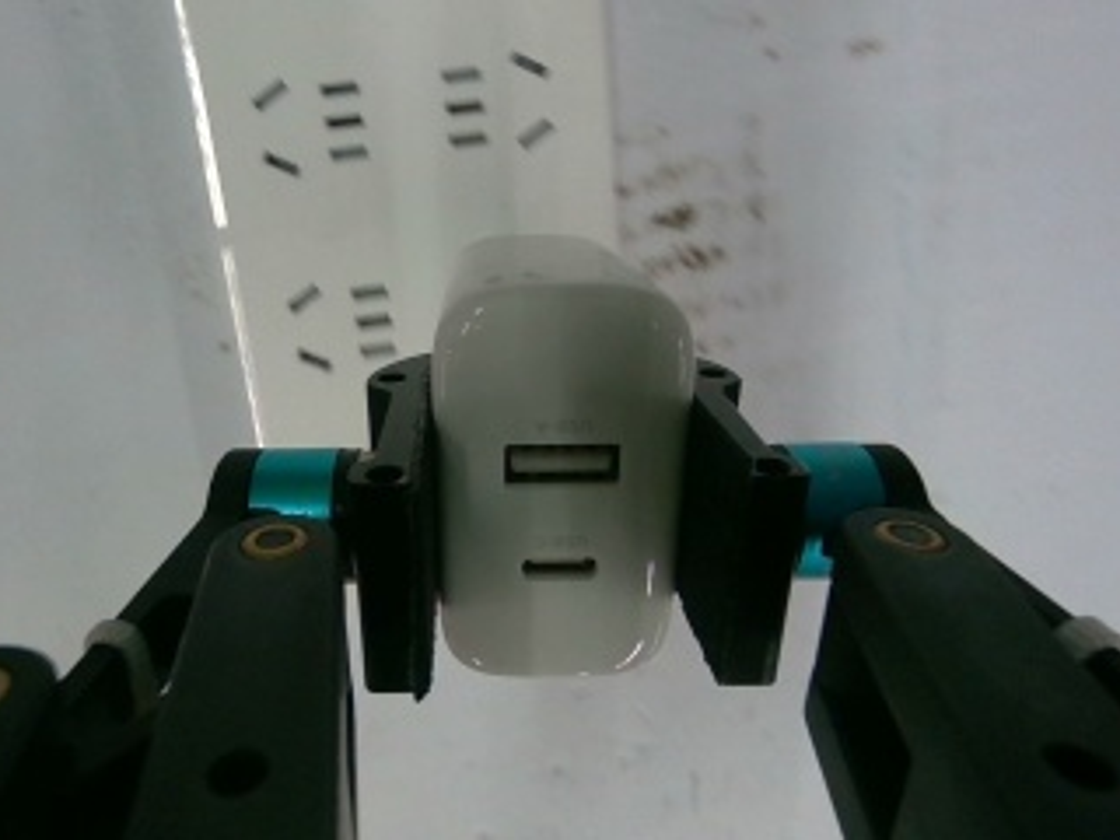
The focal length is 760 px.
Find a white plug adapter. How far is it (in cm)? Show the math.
Pixel: (561, 369)
Edge pixels: (439, 455), (680, 455)
Size in pixels = 680 - 439 = 241 px
Physical size ≈ 3.1 cm
Distance from the camera = focal length · physical size / size in pixels = 760 · 3.1 / 241 = 9.8 cm
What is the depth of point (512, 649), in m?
0.107
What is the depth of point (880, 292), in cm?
20.1
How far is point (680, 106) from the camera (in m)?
0.187
